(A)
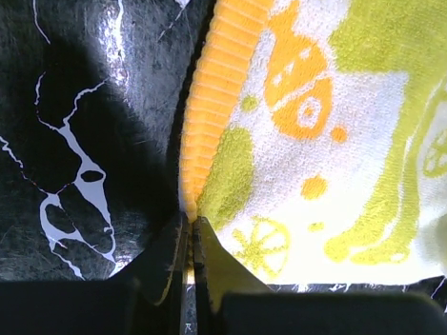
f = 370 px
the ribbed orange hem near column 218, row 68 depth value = 13 cm.
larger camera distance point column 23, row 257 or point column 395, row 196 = Point column 395, row 196.
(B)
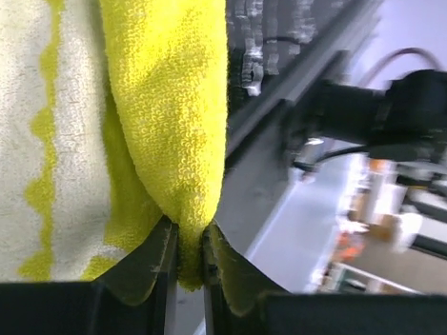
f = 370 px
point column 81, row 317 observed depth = 3 cm.
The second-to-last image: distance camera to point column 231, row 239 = 16 cm.
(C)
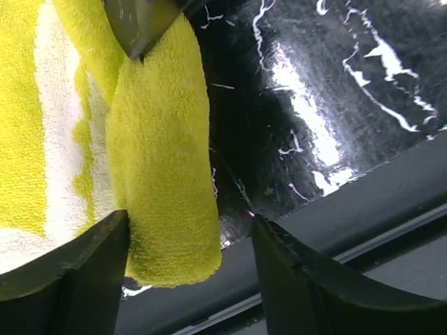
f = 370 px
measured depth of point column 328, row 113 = 16 cm.
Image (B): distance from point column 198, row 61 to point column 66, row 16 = 4 cm.
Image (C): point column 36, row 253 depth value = 17 cm.
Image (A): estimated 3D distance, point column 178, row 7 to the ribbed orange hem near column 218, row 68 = 2 cm.
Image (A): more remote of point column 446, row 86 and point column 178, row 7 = Point column 446, row 86.
